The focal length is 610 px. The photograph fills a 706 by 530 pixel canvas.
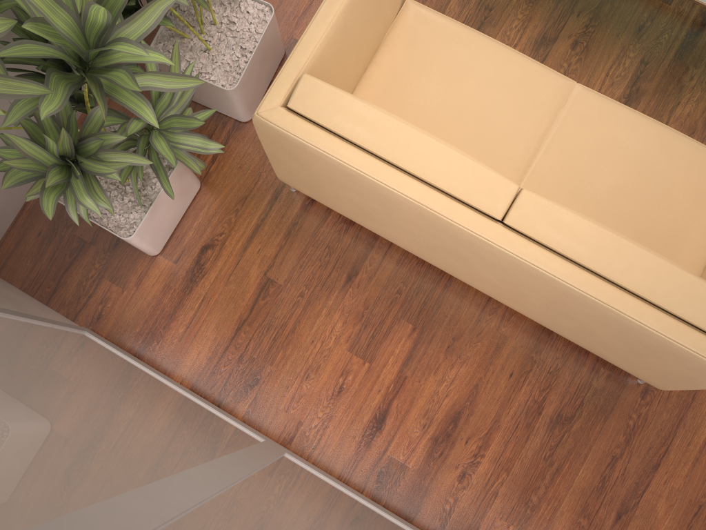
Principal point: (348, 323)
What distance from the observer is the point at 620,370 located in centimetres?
263

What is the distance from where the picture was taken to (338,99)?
197cm

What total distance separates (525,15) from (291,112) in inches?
59.4

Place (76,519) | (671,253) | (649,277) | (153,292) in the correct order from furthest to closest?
(153,292), (671,253), (649,277), (76,519)

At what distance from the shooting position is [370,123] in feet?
6.41

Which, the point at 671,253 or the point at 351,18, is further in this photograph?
the point at 671,253

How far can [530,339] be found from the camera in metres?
2.67

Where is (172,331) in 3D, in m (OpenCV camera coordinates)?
(-0.80, 0.03, 2.76)

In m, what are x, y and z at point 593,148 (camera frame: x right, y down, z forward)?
(0.94, -0.67, 2.32)

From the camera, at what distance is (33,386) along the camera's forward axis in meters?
1.50

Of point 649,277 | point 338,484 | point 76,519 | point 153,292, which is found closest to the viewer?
point 76,519

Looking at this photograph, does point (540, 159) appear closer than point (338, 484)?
Yes

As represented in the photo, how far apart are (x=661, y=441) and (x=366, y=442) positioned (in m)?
1.25

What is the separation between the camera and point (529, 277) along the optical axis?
2002 mm

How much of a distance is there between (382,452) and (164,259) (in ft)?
4.34

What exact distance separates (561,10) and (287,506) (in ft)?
8.36

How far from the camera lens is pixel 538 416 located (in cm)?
263

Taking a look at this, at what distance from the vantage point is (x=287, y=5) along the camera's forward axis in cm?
292

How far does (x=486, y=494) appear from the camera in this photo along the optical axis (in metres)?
2.60

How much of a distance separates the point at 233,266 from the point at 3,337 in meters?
1.15

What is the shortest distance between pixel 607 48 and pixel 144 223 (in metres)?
2.23

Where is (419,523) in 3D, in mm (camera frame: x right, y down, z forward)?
(303, 851, 2602)

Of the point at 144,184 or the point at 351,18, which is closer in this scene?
the point at 351,18
